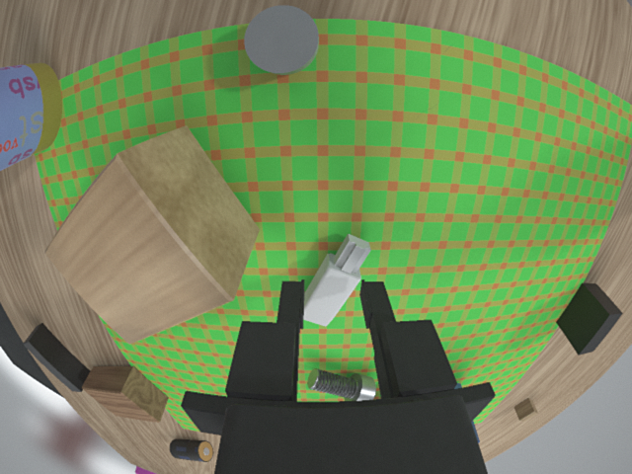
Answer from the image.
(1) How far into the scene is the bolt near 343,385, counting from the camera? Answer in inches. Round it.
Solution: I'd estimate 7 inches.
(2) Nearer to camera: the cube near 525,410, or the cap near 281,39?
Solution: The cap is nearer the lens.
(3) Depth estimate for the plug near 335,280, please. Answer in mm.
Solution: Close to 133 millimeters.
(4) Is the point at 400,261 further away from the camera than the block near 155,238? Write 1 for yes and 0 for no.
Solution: 1
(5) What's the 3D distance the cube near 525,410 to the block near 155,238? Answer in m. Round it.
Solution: About 0.43 meters apart.
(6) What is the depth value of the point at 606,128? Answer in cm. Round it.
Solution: About 10 centimeters from the camera.
